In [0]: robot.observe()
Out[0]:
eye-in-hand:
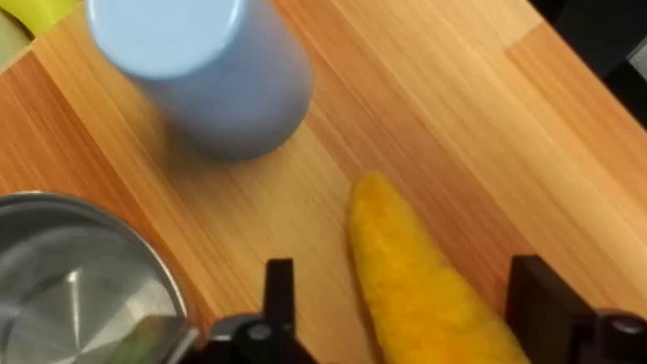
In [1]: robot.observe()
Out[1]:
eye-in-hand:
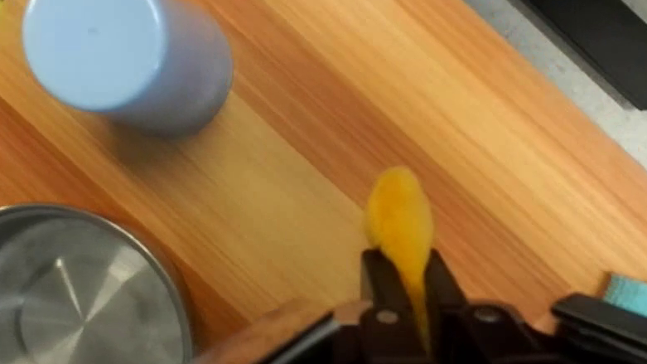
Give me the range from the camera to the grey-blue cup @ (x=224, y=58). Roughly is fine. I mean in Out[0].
14 centimeters.
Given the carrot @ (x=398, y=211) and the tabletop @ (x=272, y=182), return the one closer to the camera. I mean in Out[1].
The carrot.
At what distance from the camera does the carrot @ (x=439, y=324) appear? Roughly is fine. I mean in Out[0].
16 centimeters.
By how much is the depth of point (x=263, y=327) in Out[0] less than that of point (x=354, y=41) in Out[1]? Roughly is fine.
11 centimeters.
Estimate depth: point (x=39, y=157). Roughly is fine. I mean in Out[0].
22 centimeters.
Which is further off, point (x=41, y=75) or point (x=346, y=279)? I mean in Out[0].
Point (x=41, y=75).
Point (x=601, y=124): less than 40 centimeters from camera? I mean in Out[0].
Yes.
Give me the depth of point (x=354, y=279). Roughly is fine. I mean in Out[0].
19 centimeters.
